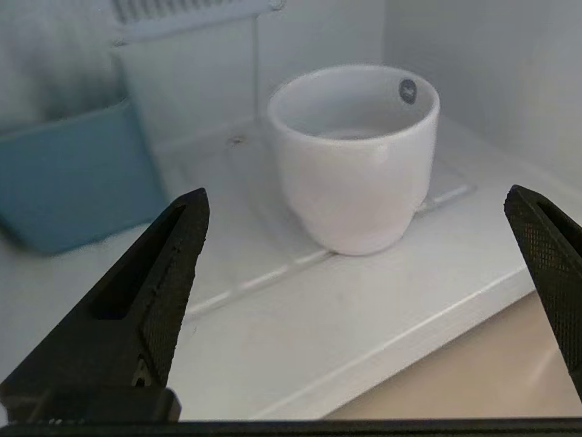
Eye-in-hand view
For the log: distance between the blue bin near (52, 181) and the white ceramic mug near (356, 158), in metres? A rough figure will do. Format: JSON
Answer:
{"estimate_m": 0.16}
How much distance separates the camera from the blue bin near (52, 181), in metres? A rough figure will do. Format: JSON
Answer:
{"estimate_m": 0.21}
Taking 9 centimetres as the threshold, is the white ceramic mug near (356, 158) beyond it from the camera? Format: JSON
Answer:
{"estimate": true}
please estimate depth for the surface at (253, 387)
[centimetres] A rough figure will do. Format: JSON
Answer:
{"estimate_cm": 17}
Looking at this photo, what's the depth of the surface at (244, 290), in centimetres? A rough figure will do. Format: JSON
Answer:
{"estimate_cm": 20}
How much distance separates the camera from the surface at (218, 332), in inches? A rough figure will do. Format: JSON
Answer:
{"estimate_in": 7}
